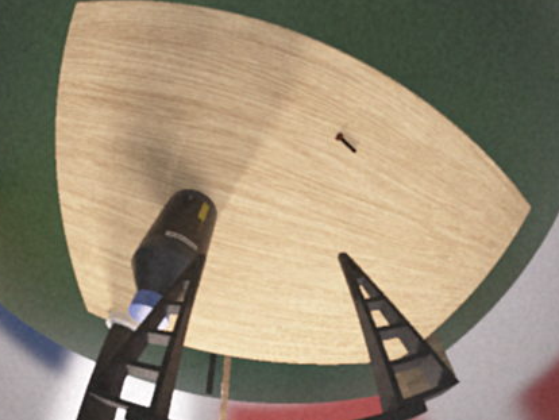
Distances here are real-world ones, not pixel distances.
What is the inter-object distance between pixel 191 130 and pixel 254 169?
0.246 ft

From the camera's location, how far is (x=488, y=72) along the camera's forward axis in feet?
2.971

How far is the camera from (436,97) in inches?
39.70

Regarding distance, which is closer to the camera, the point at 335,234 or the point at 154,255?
the point at 154,255

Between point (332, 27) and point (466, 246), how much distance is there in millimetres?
1024

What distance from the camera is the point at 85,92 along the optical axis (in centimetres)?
16.8

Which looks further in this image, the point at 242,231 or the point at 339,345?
the point at 339,345

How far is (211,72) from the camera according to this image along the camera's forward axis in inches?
7.13

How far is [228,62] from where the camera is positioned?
0.585 feet

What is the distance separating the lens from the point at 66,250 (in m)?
1.342

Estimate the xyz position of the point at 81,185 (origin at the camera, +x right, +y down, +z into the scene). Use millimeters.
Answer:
(-248, -29, 221)

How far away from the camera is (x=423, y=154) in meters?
0.237

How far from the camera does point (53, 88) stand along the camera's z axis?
0.763 m

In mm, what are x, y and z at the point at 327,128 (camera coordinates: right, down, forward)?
(48, -79, 218)

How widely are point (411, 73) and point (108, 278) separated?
4.659 ft

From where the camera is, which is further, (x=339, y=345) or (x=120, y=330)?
(x=339, y=345)

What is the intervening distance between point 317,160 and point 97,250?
0.331m
